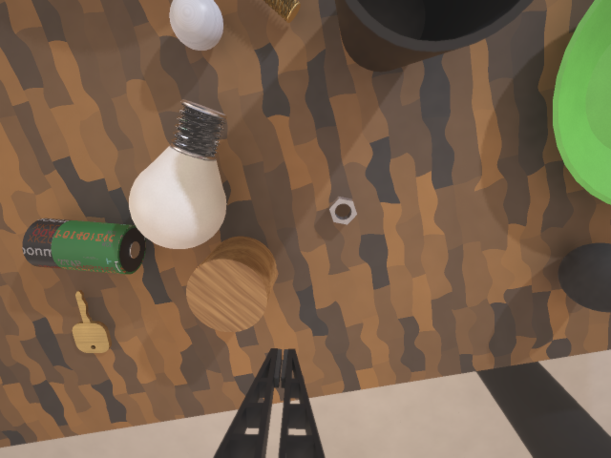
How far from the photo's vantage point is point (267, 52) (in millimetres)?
187

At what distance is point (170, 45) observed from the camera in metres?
0.188

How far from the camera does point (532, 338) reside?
0.235 meters

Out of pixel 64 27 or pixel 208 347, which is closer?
pixel 64 27

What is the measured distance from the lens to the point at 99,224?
0.204m

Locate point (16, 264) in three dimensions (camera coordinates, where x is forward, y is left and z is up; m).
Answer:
(0.236, 0.217, -0.027)

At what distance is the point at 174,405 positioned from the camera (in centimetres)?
26.9

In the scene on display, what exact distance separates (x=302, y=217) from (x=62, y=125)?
168 millimetres

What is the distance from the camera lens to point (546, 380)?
0.441 meters

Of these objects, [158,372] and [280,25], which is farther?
[158,372]

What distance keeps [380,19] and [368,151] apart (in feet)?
0.237

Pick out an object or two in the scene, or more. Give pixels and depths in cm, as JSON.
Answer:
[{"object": "nut", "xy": [347, 217], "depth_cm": 20.8}, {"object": "key", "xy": [90, 330], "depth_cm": 24.6}, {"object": "bulb", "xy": [182, 184], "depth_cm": 16.5}, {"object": "cylinder", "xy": [232, 284], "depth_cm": 18.5}, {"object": "ball", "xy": [197, 23], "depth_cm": 16.1}, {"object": "battery", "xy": [84, 245], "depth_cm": 19.4}]

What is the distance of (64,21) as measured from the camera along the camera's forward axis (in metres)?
0.187

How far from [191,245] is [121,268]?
0.055 meters

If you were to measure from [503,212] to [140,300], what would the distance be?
0.880 ft

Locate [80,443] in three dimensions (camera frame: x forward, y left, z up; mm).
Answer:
(1237, 888, -846)

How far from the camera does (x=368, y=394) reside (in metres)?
1.108

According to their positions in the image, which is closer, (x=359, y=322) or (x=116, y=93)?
(x=116, y=93)
